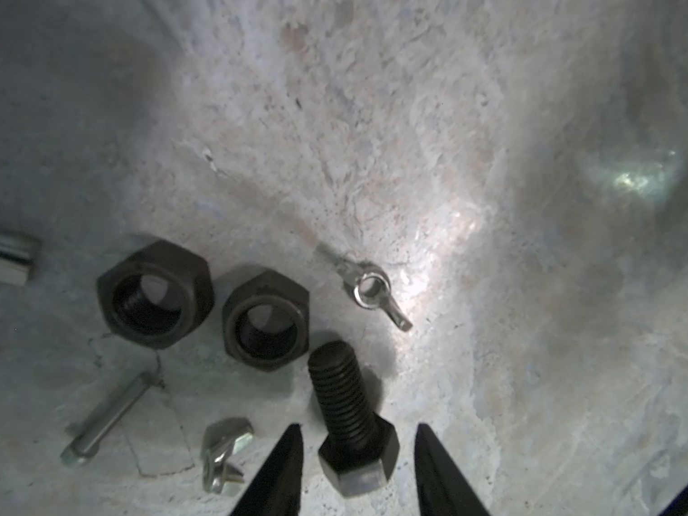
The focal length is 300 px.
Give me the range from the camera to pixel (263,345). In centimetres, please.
about 10 cm

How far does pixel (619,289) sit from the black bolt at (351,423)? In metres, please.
about 0.11 m

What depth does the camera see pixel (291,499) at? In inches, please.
about 3 in

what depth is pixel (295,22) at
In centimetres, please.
about 8 cm

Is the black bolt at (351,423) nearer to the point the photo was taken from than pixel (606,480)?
yes

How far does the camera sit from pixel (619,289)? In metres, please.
about 0.11 m

